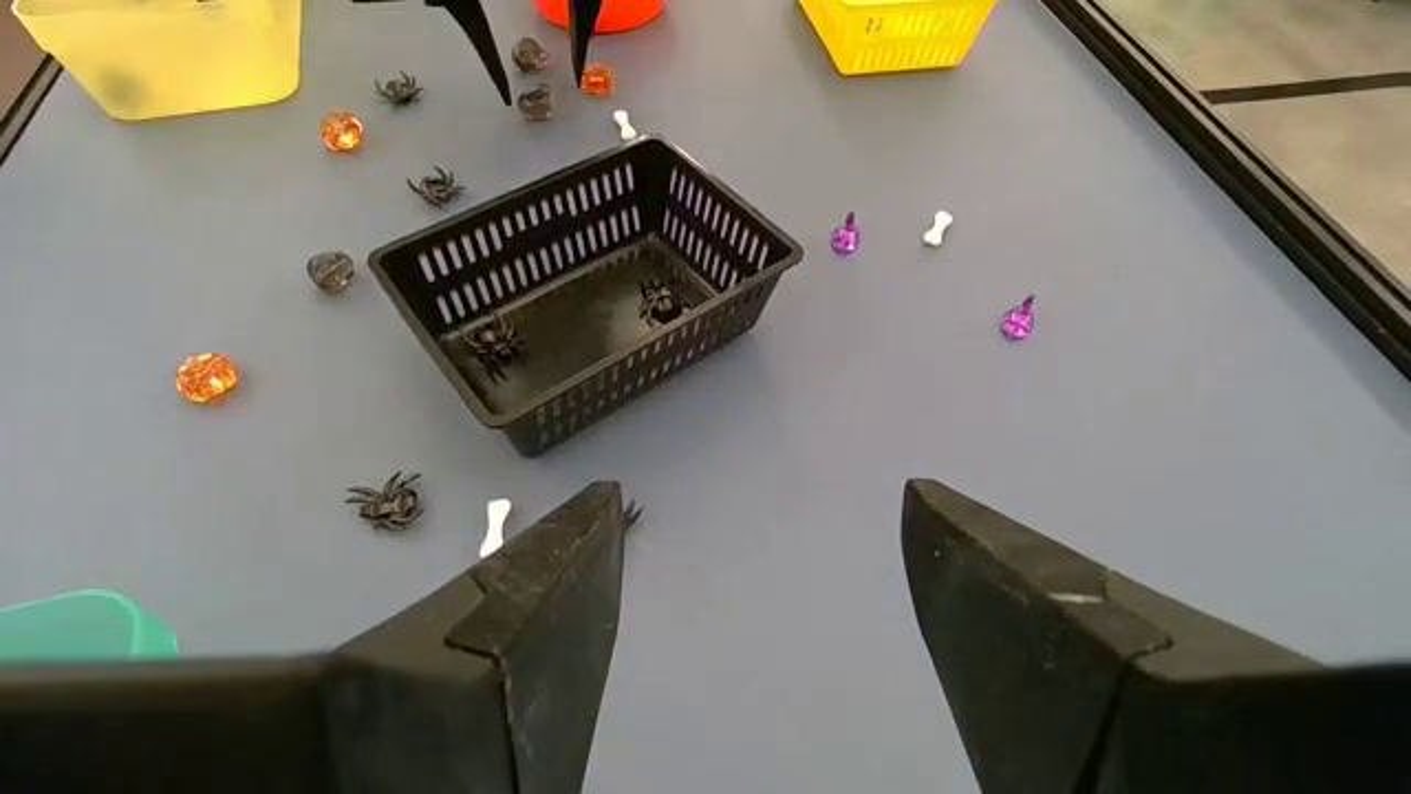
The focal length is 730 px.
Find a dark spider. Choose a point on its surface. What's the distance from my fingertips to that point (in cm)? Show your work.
Where the fingertips would meet: at (769, 518), depth ≈ 10.9 cm
Dark spider: at (389, 508), depth ≈ 28.8 cm
Ahead = object depth - fingertip depth = 28.8 - 10.9 = 17.9 cm
Right of the fingertips ≈ -13.5 cm
Down from the fingertips ≈ 2.7 cm
Distance = √(ahead² + right² + down²) = √(17.9² + (-13.5)² + 2.7²) = 22.6 cm
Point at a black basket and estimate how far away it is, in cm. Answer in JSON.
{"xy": [545, 261], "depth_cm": 35.4}
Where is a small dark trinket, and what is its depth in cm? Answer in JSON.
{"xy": [437, 188], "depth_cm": 40.7}
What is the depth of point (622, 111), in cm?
45.7
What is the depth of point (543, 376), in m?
0.334
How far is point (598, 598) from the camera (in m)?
0.084
